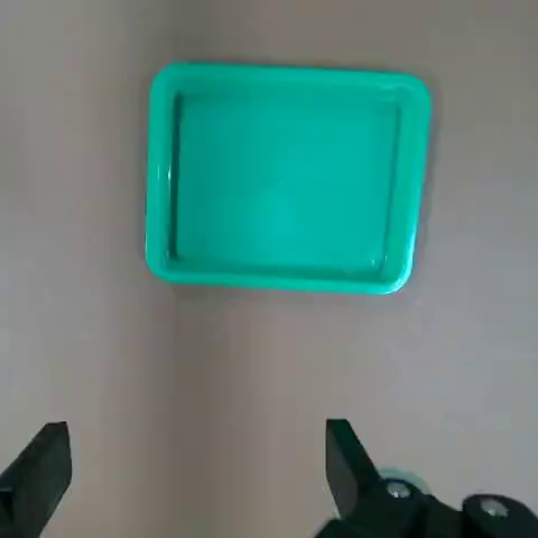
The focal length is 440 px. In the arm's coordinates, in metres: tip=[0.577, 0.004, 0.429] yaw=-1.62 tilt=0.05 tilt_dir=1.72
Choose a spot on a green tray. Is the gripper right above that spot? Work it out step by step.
Green tray: at (286, 175)
Spot straight below the gripper: (234, 274)
Gap right in the picture ≈ 0.066 m
Gap up in the picture ≈ 0.124 m
Picture right, in the arm's axes = (cos(yaw), sin(yaw)) = (cos(-1.62), sin(-1.62)) = (-0.049, -0.999)
Picture up, in the arm's axes = (-sin(yaw), cos(yaw)) = (0.999, -0.049)
Move = gap right · picture right + gap up · picture up = 0.066 · (-0.049, -0.999) + 0.124 · (0.999, -0.049) = (0.121, -0.072) m
New position = tip + move = (0.577, 0.004) + (0.121, -0.072) = (0.698, -0.068) m
Distance to move = √(0.121² + (-0.072)²) = 0.141 m
Lined up (within 0.02 m)? 0.141 ≥ 0.02, so no
